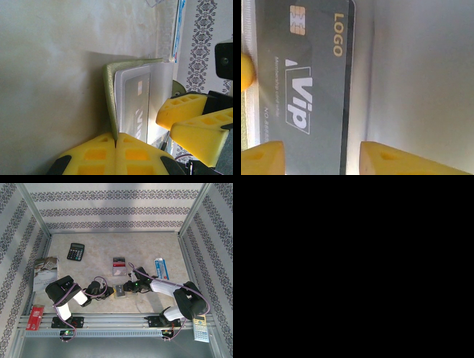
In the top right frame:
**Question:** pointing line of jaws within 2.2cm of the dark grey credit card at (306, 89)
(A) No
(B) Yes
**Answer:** B

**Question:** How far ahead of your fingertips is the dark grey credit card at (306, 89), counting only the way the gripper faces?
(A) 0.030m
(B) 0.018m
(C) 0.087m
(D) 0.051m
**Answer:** A

